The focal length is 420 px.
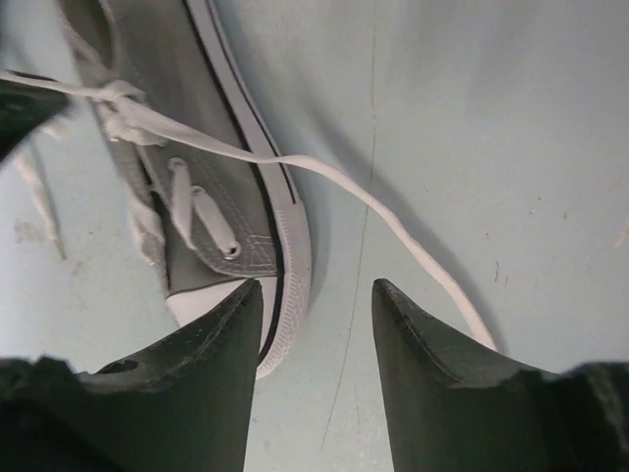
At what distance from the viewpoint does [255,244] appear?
0.21 metres

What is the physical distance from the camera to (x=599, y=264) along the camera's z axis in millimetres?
181

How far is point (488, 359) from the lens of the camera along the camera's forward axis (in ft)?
0.25

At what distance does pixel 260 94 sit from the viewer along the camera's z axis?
0.23 m

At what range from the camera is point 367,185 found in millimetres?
217

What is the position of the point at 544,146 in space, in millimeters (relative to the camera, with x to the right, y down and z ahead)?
(100, -39, 181)

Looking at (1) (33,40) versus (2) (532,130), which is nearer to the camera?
(2) (532,130)

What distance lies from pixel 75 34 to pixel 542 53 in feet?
0.68

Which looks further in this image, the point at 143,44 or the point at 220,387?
the point at 143,44

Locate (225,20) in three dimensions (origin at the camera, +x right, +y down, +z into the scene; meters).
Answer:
(-0.049, -0.119, 0.233)

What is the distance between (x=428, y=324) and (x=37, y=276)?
35.1 centimetres

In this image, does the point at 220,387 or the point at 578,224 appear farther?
the point at 578,224

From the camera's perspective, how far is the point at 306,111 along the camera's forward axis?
224mm

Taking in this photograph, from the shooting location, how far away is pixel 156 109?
18.9 cm

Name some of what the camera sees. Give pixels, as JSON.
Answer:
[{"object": "white toe cap", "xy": [267, 297]}]

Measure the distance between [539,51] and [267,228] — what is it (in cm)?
14.5

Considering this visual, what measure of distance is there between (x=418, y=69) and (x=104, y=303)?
26.9 centimetres

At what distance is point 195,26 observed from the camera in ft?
0.68
